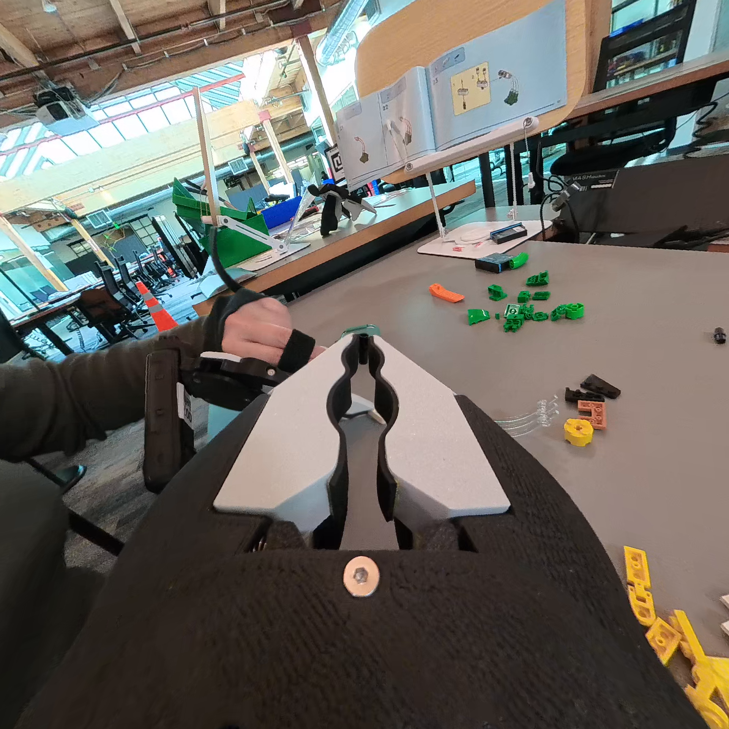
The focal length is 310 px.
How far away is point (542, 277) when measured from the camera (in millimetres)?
392

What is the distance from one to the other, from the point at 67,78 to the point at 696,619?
709.5 cm

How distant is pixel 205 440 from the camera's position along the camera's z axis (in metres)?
1.638

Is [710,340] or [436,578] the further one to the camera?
[710,340]

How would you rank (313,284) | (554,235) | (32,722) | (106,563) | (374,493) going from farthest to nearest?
(106,563), (313,284), (554,235), (374,493), (32,722)

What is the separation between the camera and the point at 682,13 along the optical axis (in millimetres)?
1614

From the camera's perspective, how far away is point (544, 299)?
0.362 meters

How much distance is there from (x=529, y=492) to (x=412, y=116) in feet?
2.125

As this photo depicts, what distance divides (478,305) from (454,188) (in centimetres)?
51.5

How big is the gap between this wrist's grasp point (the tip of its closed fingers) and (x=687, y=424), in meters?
0.217

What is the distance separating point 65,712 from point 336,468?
0.166ft

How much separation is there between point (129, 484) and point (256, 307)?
1814mm

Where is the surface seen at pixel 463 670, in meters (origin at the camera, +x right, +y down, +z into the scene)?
(0.013, 0.041, 0.041)

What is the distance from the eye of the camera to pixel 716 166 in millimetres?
384

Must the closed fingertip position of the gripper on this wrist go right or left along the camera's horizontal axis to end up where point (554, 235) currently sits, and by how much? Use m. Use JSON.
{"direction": "right", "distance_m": 0.349}

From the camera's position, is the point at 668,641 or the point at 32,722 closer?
the point at 32,722

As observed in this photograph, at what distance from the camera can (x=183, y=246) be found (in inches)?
63.62

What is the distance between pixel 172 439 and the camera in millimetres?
221

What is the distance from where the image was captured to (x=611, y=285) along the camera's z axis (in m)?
0.342

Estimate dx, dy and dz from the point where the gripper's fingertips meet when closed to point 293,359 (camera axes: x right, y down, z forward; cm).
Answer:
(-6.0, 0.9, 10.7)

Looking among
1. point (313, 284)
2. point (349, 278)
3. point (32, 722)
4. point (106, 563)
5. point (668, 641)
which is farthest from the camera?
point (106, 563)

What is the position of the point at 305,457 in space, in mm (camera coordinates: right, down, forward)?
(-14, 23, 76)

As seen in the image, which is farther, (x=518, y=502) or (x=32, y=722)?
(x=518, y=502)

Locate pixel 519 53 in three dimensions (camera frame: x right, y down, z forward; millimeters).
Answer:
(230, -460, 453)

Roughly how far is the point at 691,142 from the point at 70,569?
4540 mm

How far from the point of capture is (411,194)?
930 millimetres

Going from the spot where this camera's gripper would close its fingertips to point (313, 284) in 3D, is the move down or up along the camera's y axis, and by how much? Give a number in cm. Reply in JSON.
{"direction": "up", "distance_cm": 18.2}
